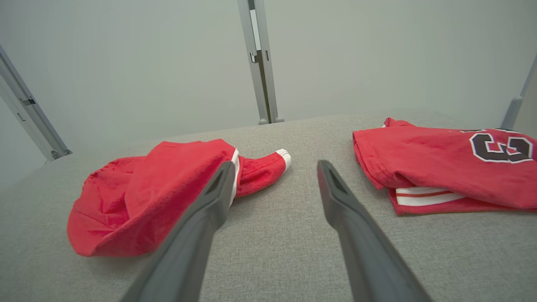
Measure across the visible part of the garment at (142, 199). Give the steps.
True span ≈ 20.1 cm
Opposite edges: (69, 241), (234, 148)
Span in pixels = √((234 − 69)² + (241 − 148)²) = 189 px
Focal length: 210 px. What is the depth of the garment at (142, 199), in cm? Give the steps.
Distance from the camera = focal length × true span / span in pixels = 210 × 20.1 / 189 = 22.3 cm
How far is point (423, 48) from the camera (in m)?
0.725
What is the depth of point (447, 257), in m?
0.188
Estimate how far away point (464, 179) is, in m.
0.222
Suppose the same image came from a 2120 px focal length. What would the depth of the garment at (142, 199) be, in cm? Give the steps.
Distance from the camera = focal length × true span / span in pixels = 2120 × 20.1 / 189 = 225.5 cm
